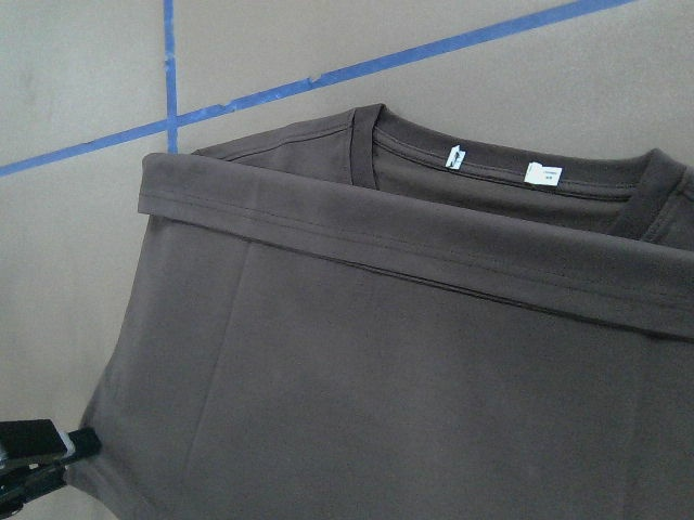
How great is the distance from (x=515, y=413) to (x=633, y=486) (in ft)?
0.224

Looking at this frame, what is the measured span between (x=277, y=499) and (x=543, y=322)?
210mm

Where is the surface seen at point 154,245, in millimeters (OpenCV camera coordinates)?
(-156, -11, 405)

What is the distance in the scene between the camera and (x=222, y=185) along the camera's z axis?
1.252ft

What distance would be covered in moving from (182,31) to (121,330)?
254 mm

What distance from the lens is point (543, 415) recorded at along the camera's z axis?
0.286 m

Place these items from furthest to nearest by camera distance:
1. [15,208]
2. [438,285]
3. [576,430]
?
1. [15,208]
2. [438,285]
3. [576,430]

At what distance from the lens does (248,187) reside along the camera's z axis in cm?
37.3

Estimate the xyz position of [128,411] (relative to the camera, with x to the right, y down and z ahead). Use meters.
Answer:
(-0.173, 0.120, 0.394)

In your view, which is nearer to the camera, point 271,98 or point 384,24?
point 384,24

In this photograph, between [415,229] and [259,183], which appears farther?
[259,183]

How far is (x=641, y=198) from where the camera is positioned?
28.1 cm

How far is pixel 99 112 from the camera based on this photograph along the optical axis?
44.6 centimetres

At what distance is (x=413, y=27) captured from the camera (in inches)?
13.58

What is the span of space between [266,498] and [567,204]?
0.897 ft

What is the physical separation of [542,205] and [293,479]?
239mm

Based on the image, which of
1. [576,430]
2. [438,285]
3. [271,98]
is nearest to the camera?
[576,430]

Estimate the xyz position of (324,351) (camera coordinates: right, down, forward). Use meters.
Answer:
(-0.016, 0.063, 0.339)

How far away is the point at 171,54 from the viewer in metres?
0.423

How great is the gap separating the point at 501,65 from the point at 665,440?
0.777 feet

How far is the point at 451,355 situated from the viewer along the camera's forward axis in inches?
12.18

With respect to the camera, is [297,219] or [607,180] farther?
[297,219]

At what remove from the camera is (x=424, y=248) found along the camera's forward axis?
320 millimetres
